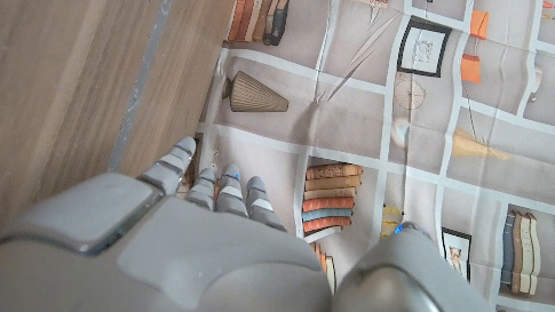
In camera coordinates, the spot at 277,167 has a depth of 51 cm.
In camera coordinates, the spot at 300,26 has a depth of 53 cm.
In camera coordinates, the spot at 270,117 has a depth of 52 cm.
